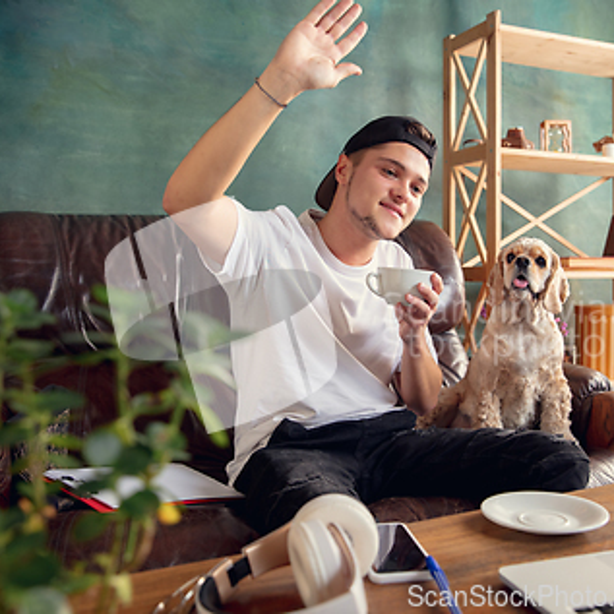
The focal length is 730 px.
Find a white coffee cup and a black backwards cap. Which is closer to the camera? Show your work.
White coffee cup: at (398, 283), depth ≈ 123.9 cm
Black backwards cap: at (380, 138), depth ≈ 147.8 cm
Depths: 123.9 < 147.8
Closer: white coffee cup
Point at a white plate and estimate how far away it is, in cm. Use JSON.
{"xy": [545, 512], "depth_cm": 89.2}
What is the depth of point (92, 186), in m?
1.992
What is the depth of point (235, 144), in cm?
113.1
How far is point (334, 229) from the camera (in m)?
1.496
